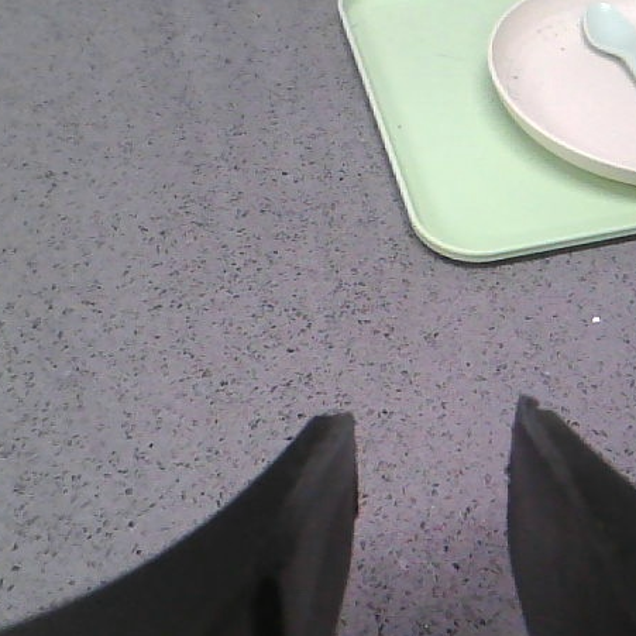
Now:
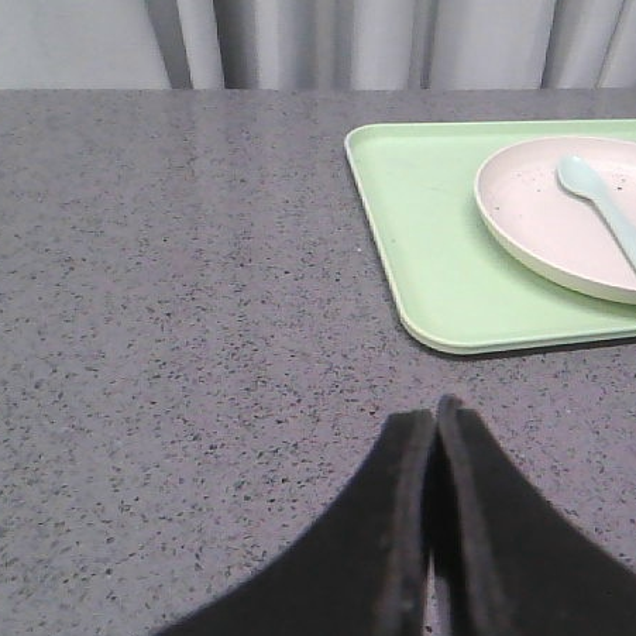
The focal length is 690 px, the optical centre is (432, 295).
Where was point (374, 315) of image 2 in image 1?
[383, 219]
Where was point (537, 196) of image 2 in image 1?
[561, 57]
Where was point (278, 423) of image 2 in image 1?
[289, 352]
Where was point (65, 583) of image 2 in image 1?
[89, 539]
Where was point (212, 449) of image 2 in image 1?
[223, 385]
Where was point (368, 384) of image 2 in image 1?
[381, 301]
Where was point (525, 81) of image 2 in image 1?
out of view
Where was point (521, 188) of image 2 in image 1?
[541, 48]
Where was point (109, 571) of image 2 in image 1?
[131, 524]
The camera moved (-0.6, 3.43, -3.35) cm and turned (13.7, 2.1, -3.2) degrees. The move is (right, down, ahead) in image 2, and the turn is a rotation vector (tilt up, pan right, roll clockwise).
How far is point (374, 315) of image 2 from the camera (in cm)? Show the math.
Same point in image 1: (383, 219)
Lens distortion: small
With the camera's turn undone = (383, 219) rotated by (-13.7, -2.1, 3.2) degrees = (357, 381)
Parallax in y = 381 - 315 = 66 px
Pixels from centre = 381 - 295 = 86 px
Depth = (focal length · move down - pixels from centre · move ahead) / parallax = (690 · 3.43 - 86 · (-3.35)) / 66 = (2366.7 - (-288.1)) / 66 = 2654.8 / 66 = 40.2 cm
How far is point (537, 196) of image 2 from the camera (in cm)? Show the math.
Same point in image 1: (561, 57)
Lens distortion: small
With the camera's turn undone = (561, 57) rotated by (-13.7, -2.1, 3.2) degrees = (537, 238)
Parallax in y = 238 - 196 = 42 px
Pixels from centre = 238 - 295 = -57 px
Depth = (focal length · move down - pixels from centre · move ahead) / parallax = (690 · 3.43 - (-57) · (-3.35)) / 42 = (2366.7 - 190.95) / 42 = 2175.75 / 42 = 51.8 cm
